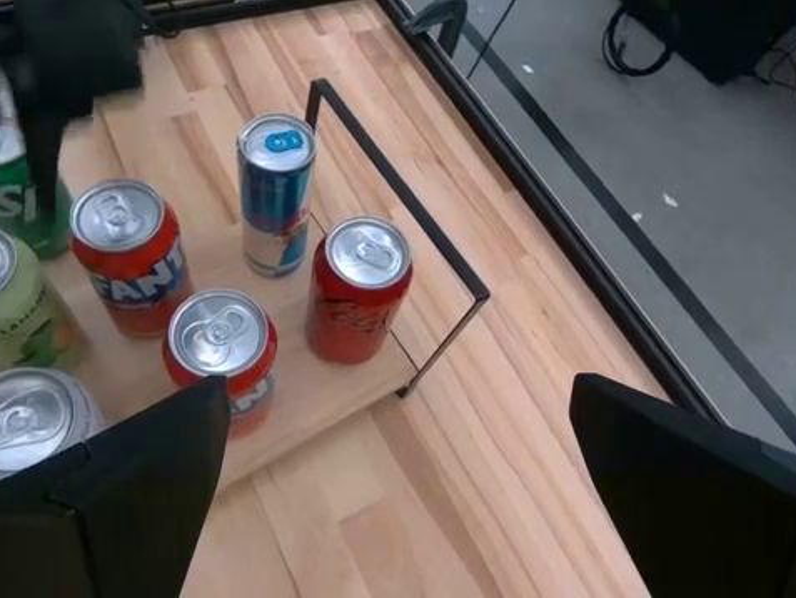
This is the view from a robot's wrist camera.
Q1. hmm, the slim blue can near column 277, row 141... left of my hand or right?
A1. Confirmed: left.

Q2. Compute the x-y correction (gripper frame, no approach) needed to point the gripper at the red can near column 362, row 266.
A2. It's 0.7 cm left and 4.4 cm down.

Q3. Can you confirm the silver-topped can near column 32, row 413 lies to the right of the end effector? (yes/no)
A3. No

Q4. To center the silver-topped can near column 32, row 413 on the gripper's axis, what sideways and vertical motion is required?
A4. Go 17.4 cm left and 9.2 cm down.

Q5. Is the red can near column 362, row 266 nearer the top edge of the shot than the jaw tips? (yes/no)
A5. Yes.

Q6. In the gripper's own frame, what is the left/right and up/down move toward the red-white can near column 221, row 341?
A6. It's 8.6 cm left and 7.2 cm down.

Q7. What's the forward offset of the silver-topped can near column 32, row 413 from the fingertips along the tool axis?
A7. The silver-topped can near column 32, row 413 is 13.6 cm ahead.

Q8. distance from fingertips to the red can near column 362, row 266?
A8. 23.3 cm from the fingertips.

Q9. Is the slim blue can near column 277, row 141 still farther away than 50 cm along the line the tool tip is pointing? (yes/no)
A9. No

